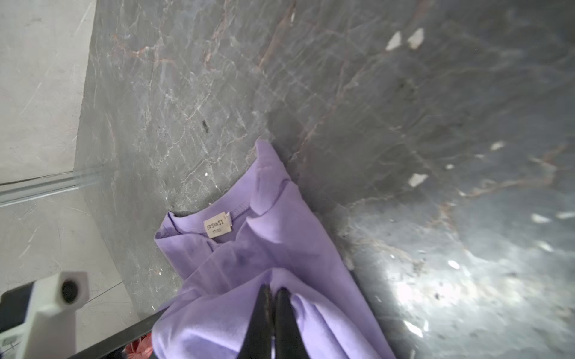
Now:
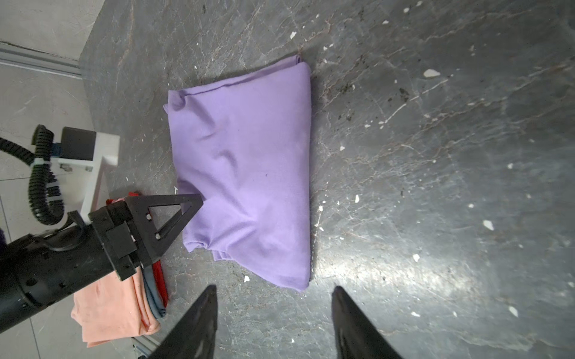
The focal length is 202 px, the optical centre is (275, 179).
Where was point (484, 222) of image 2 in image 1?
out of view
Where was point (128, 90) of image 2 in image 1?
[129, 215]
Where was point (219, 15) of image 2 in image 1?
[234, 136]
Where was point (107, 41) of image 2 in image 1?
[94, 159]
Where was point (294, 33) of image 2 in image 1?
[419, 177]
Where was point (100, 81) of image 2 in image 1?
[98, 199]
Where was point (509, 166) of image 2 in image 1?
out of view
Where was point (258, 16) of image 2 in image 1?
[314, 140]
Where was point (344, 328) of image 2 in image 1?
on the gripper
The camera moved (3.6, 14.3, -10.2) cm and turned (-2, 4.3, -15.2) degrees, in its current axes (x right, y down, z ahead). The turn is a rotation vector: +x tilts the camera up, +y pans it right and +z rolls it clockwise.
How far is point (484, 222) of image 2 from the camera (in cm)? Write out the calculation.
In image 1: out of view, so can't triangulate
Estimated depth ≈ 13.7 cm
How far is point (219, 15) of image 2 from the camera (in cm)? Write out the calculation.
In image 1: (234, 136)
Lens distortion: small, but non-square pixels can throw off triangulation
Estimated depth ≈ 24.2 cm
